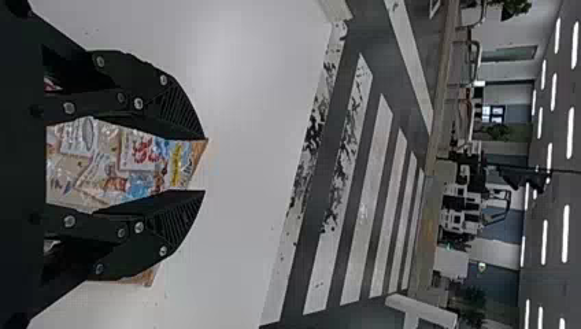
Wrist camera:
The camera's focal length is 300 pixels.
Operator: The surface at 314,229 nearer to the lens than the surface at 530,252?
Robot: yes
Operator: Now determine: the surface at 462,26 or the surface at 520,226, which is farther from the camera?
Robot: surface at 520,226
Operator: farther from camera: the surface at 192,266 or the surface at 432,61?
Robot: surface at 432,61
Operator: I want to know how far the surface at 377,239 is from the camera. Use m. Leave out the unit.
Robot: 3.63
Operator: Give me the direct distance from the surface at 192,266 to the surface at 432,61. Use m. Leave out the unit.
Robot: 6.29
